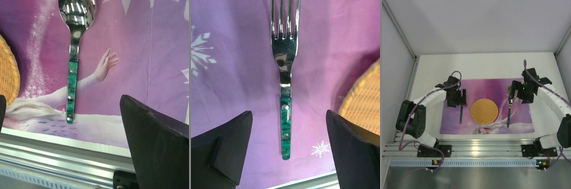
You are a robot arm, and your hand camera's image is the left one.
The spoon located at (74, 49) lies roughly 9.9 cm from the fingertips.
